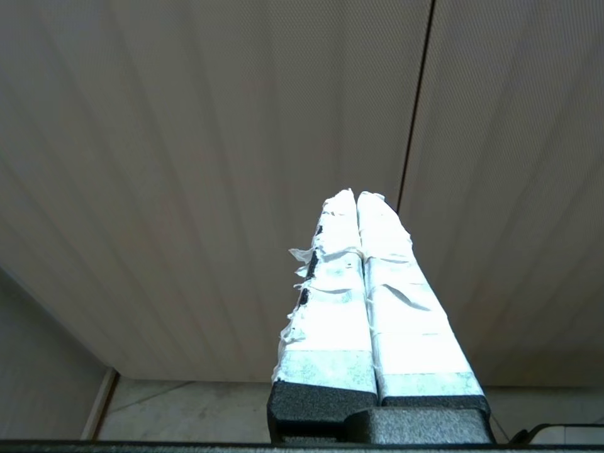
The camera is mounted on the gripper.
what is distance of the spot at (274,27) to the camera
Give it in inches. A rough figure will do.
Approximately 10 in.
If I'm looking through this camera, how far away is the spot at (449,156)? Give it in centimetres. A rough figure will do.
31 cm.
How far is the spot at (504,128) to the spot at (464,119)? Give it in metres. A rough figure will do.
I get 0.03 m.
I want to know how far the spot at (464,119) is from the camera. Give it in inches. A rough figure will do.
It's roughly 11 in from the lens.
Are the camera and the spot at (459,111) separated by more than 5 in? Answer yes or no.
yes
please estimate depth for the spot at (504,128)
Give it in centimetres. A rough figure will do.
It's about 29 cm away.
